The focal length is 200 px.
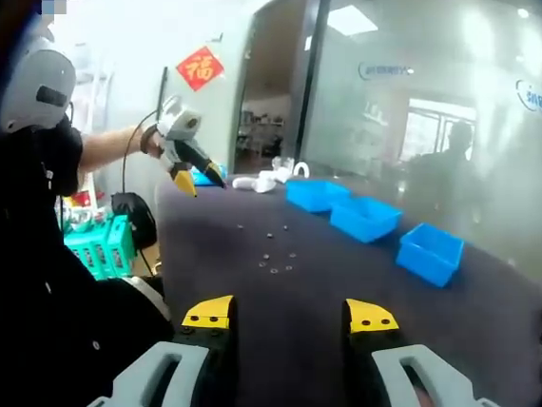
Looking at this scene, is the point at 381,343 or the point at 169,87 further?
the point at 169,87

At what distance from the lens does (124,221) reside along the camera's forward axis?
3.800 ft

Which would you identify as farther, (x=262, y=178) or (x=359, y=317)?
(x=262, y=178)

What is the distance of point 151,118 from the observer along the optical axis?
54.20 inches

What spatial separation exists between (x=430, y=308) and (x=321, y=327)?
0.169 m

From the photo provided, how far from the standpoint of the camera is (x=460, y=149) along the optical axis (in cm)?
39.0

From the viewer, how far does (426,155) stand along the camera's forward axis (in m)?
0.498

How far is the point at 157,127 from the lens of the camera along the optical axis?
325 millimetres

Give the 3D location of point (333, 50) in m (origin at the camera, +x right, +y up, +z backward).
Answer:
(0.275, 0.745, -0.737)

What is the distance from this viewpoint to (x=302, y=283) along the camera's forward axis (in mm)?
255

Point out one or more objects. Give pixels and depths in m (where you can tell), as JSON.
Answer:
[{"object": "teal crate", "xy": [99, 242]}, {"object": "red paper sign", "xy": [200, 67], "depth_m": 1.394}]

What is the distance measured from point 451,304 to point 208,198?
0.587 m

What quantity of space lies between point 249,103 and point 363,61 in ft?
3.858

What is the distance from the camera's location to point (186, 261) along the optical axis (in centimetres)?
27.4

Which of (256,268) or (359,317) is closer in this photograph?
(359,317)

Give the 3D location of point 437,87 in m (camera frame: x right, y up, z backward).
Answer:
(0.527, 0.388, -0.404)

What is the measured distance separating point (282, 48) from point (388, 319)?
158.7cm

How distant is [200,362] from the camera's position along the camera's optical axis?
47 mm
